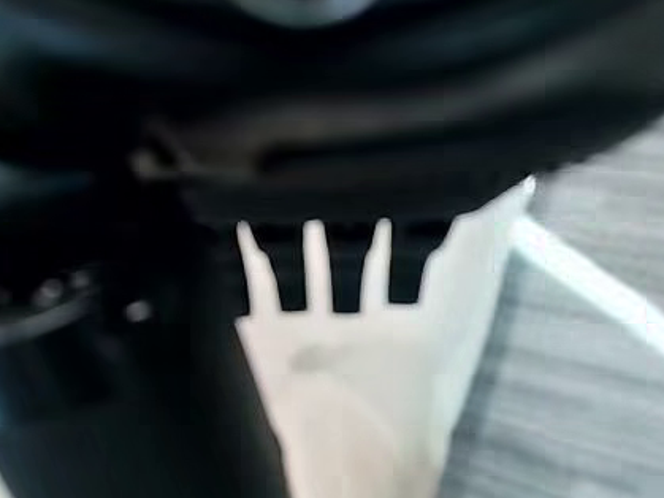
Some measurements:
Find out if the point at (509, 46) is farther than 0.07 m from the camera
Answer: No
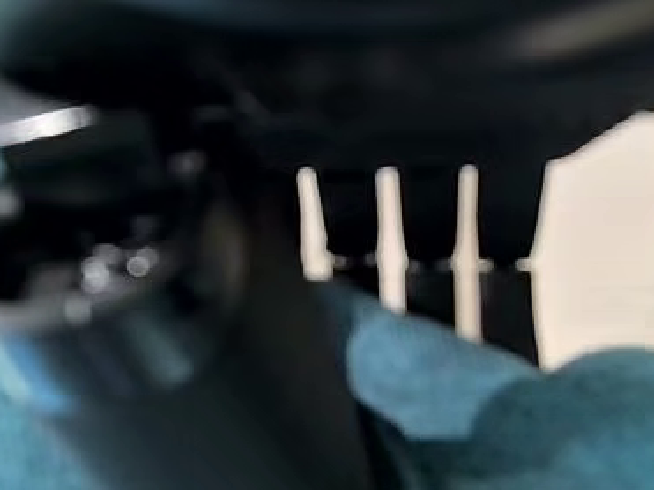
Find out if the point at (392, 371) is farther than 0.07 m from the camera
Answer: Yes
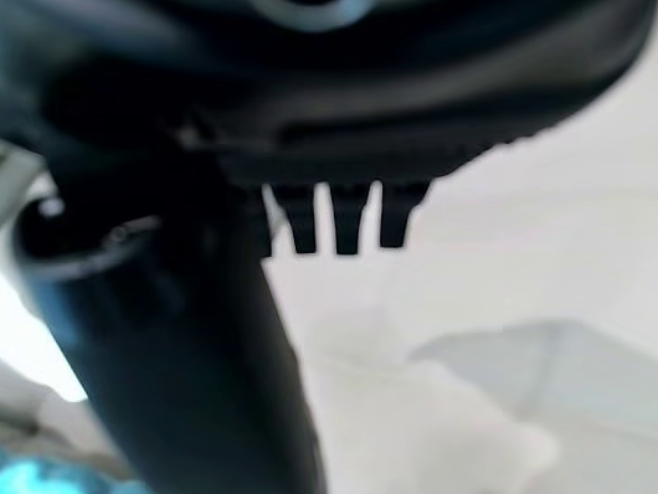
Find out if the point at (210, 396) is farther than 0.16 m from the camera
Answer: No
